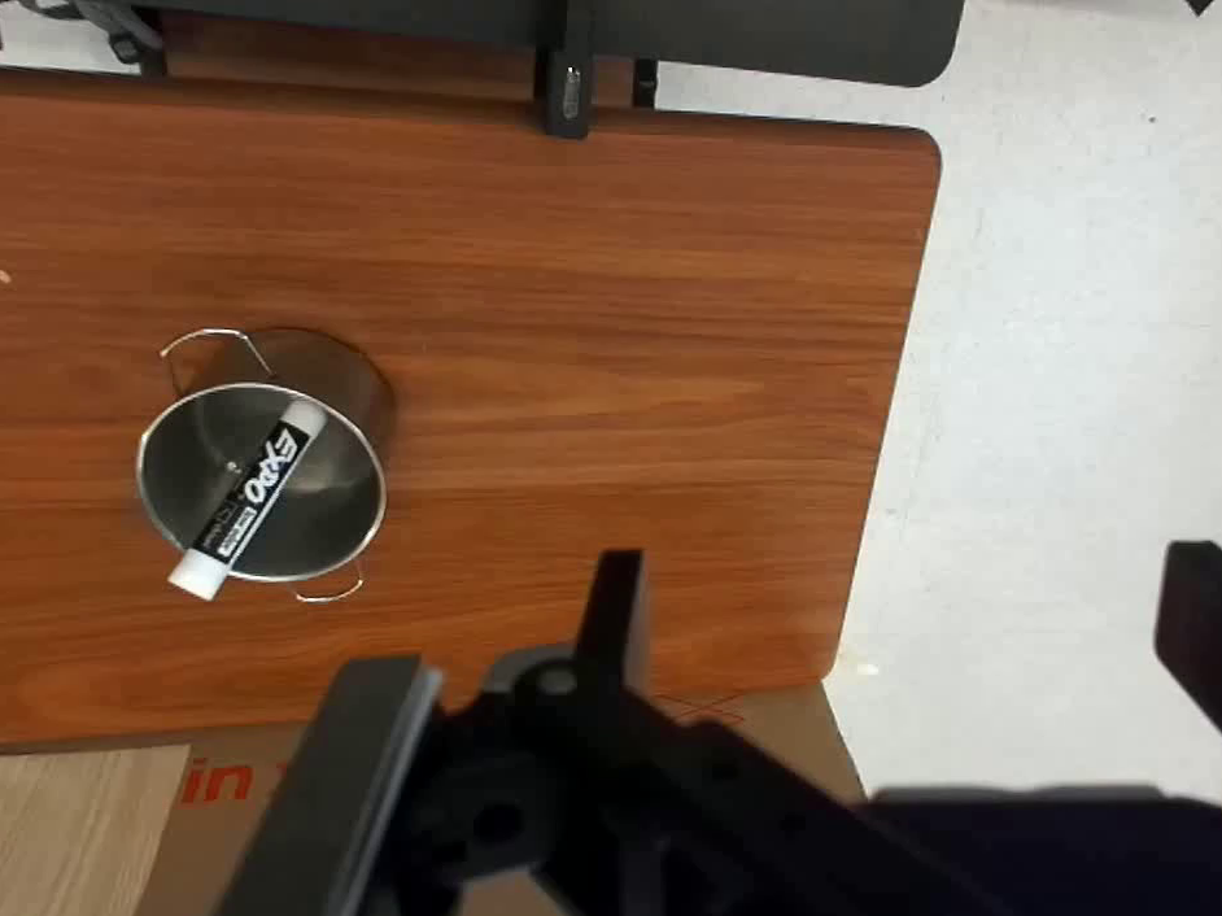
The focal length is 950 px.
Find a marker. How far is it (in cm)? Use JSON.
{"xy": [199, 575], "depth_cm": 37.7}
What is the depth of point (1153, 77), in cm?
116.0
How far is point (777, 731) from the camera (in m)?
0.58
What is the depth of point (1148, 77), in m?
1.16
